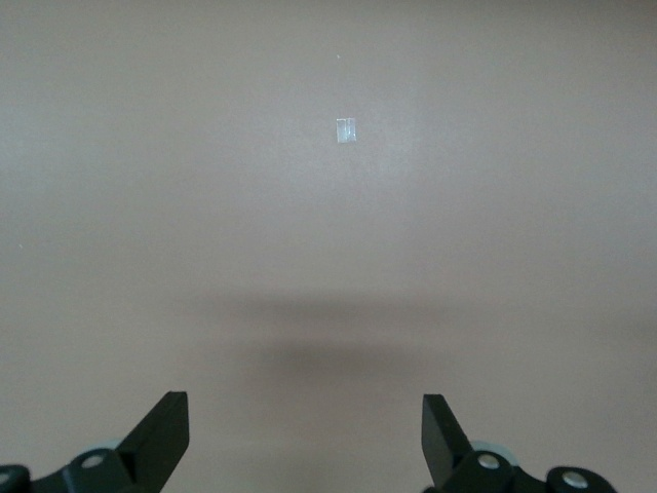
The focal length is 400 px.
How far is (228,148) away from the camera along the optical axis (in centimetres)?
51.6

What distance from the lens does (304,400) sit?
21.84 inches

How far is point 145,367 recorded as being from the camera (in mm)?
557

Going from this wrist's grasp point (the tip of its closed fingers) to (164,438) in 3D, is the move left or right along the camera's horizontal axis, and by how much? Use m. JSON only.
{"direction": "left", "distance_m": 0.045}

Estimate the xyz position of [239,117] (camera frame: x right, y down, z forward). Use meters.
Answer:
(-0.118, -0.171, 0.508)

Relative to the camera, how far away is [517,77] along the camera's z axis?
0.487 meters

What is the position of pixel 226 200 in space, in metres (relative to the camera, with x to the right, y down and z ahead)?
(-0.139, -0.066, 0.526)

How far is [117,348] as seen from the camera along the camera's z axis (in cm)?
55.6

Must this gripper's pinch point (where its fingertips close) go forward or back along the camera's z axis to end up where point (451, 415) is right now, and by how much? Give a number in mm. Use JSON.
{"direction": "back", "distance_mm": 36}

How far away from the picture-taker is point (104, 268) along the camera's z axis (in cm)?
54.4

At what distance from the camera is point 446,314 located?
20.96 inches

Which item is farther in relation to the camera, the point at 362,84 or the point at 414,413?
the point at 414,413

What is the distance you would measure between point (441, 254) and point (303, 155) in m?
0.222

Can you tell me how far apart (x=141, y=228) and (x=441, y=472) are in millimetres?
515

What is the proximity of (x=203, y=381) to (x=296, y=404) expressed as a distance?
134mm

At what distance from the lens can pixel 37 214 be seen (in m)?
0.537

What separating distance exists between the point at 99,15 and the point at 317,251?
406 mm

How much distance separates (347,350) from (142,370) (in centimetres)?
29.1

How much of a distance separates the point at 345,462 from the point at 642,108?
60.4 cm

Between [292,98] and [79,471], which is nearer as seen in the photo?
[79,471]

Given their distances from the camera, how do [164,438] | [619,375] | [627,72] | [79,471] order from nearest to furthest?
[79,471]
[164,438]
[627,72]
[619,375]

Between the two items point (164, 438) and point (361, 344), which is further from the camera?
point (361, 344)

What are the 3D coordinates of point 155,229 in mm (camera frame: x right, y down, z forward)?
(-237, -29, 533)

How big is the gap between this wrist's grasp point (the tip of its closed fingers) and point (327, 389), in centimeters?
40.9

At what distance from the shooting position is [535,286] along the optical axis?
52.2cm

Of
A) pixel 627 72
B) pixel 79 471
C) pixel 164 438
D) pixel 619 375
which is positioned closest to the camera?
pixel 79 471

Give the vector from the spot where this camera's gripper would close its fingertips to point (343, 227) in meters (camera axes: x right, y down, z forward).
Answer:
(0.026, -0.093, 0.361)
